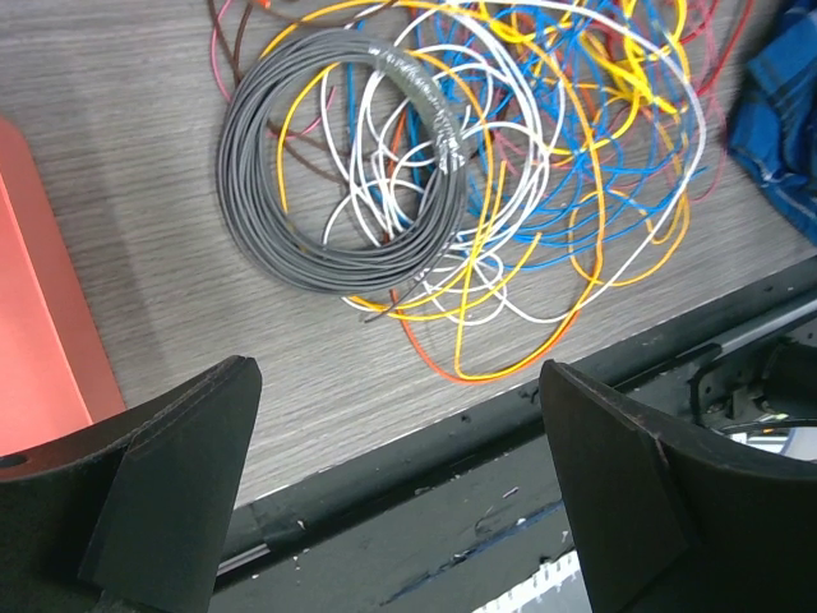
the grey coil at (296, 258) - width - 0.115 meters.
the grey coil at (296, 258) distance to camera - 0.235 meters.
